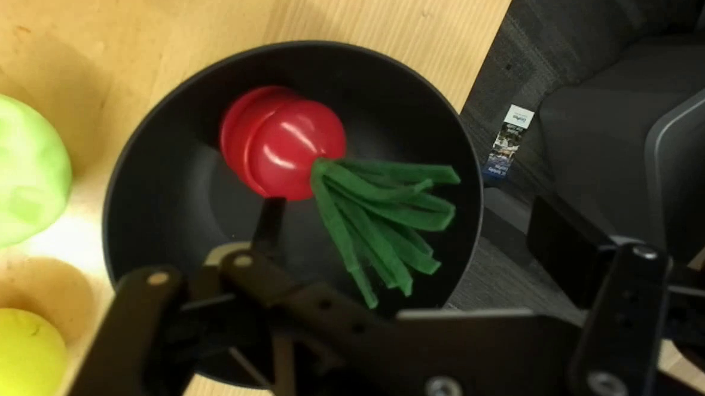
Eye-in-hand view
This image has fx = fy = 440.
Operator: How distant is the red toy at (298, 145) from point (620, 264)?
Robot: approximately 125 millimetres
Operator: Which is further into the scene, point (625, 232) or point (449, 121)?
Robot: point (625, 232)
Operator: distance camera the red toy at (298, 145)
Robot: approximately 187 millimetres
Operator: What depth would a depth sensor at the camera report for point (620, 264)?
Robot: approximately 110 millimetres
